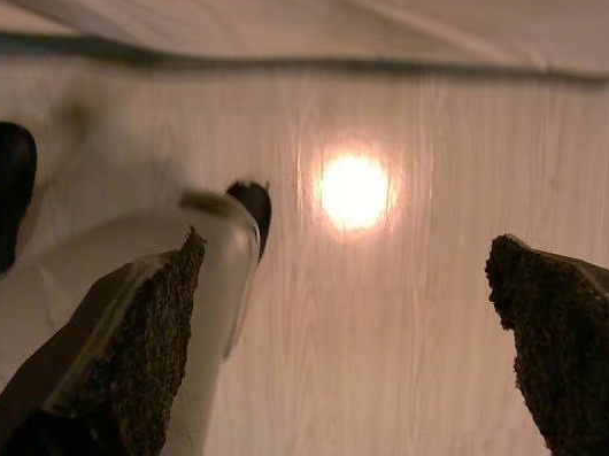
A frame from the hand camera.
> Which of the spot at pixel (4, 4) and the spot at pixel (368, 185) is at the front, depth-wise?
the spot at pixel (4, 4)
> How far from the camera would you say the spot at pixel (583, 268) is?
8.1 cm or so.
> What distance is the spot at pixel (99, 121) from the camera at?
Approximately 59.4 cm.
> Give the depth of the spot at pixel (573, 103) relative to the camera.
Roughly 65.4 cm.
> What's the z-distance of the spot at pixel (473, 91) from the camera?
Somewhere near 63.4 cm.
